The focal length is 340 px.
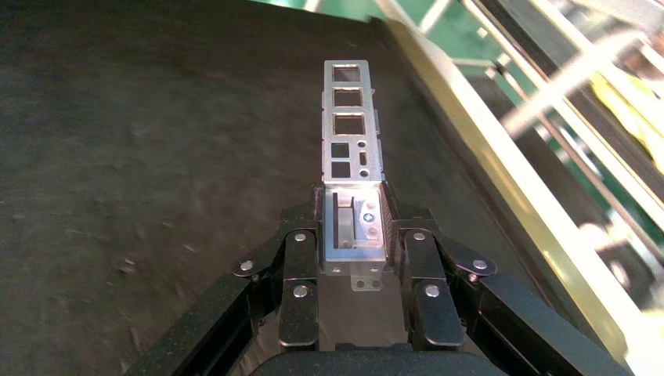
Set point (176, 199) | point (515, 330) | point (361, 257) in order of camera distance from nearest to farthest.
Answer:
point (515, 330) → point (361, 257) → point (176, 199)

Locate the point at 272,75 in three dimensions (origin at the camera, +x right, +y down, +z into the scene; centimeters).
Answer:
(-5.3, -10.3, 30.1)

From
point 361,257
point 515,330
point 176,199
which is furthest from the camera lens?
point 176,199

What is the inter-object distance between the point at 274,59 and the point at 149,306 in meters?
0.231

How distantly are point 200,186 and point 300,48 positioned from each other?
189 mm

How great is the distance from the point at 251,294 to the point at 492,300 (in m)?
0.070

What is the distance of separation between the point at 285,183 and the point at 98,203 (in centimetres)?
11.6

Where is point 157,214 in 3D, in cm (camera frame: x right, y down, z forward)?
(-10.4, 1.3, 20.1)

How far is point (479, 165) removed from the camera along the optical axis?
0.383m

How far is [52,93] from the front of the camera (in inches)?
8.11

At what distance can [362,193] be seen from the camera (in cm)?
16.5

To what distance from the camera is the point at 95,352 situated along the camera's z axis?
0.518 ft

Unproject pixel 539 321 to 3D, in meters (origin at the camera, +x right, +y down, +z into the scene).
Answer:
(0.052, 0.032, 0.085)

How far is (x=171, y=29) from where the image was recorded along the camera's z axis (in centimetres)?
27.4

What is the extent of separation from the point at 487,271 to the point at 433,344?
3.5cm

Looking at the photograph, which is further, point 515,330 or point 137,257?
point 137,257

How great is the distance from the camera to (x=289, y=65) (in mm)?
317

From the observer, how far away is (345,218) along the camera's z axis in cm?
15.8

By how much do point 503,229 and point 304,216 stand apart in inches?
11.16

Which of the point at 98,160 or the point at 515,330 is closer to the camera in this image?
the point at 515,330

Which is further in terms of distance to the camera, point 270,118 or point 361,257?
point 270,118

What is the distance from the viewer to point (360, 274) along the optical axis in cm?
15.4

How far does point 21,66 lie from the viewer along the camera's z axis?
205 millimetres
